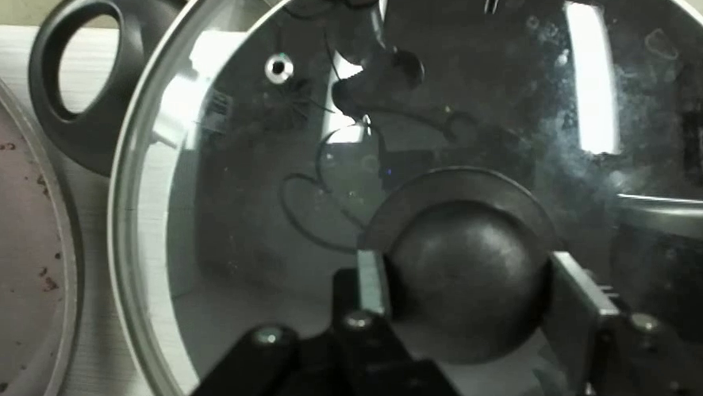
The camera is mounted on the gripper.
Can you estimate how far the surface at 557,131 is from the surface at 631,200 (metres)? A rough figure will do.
0.04 metres
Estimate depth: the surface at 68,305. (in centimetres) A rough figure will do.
31 centimetres
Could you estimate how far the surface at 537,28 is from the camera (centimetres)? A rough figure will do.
21 centimetres
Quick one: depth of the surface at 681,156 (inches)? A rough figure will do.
8 inches
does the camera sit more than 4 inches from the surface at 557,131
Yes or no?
yes
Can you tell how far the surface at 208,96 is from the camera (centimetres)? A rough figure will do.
23 centimetres
